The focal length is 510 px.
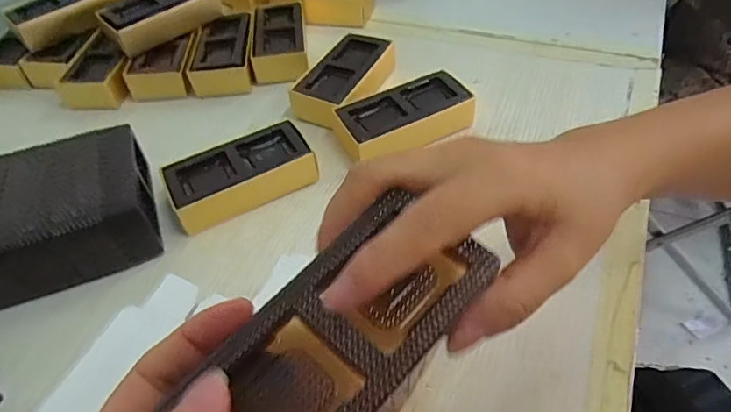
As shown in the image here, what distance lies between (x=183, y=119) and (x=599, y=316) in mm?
412

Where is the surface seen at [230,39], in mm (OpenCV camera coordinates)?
(-142, -176, 536)

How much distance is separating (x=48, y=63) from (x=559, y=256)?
0.56 m

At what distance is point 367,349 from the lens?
15.4cm

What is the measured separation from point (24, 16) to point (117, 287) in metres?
0.37

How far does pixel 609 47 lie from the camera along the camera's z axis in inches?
20.69

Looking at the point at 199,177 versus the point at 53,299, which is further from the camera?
the point at 199,177

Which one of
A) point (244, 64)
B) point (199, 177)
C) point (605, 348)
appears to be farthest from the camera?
point (244, 64)

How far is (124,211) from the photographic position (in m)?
0.35

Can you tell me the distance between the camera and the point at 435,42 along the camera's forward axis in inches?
22.27

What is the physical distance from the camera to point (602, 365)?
0.30 meters

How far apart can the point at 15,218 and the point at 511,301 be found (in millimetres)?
332

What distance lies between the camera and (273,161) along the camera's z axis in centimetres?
40.9

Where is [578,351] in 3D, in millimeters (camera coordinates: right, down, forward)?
(129, 88, 309)

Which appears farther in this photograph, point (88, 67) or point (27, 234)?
point (88, 67)

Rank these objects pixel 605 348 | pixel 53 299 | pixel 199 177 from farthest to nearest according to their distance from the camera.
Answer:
pixel 199 177, pixel 53 299, pixel 605 348

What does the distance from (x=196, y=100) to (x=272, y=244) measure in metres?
0.21

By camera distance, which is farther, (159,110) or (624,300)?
(159,110)

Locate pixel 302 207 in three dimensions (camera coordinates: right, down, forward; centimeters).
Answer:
(-5.1, 0.1, 41.2)

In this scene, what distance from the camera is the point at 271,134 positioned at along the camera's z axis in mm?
425

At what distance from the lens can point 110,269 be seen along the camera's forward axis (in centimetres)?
36.8

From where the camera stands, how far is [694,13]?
792mm

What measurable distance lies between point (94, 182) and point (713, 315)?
121.8cm
